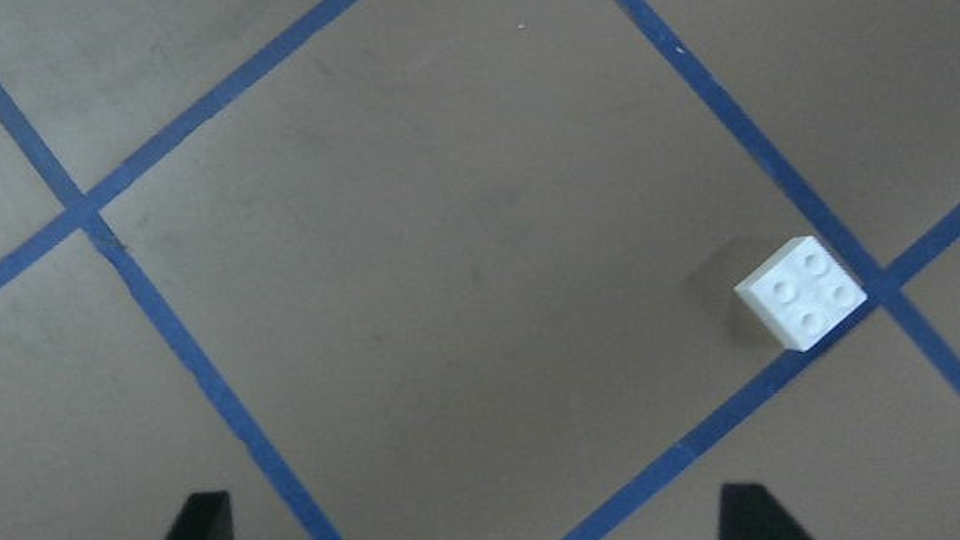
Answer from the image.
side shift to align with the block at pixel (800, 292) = 13.7 cm right.
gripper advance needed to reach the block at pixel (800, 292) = 15.1 cm.
